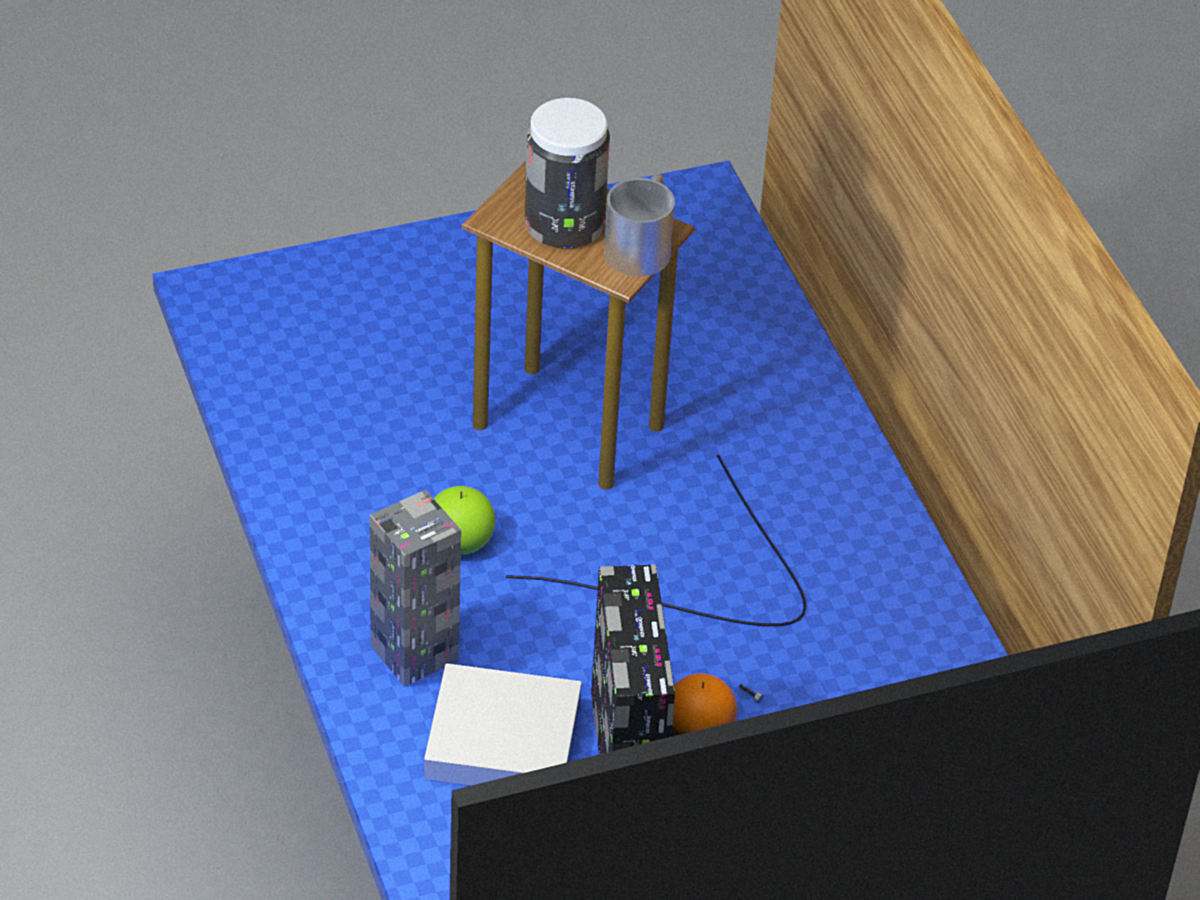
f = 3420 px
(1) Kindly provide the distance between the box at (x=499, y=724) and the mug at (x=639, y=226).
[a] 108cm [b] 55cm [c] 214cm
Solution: [b]
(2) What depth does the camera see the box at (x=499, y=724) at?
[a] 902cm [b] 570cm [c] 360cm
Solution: [c]
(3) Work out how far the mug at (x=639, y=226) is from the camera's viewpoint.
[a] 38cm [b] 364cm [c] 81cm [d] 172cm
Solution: [b]
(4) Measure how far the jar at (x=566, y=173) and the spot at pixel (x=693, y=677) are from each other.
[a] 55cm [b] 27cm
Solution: [a]
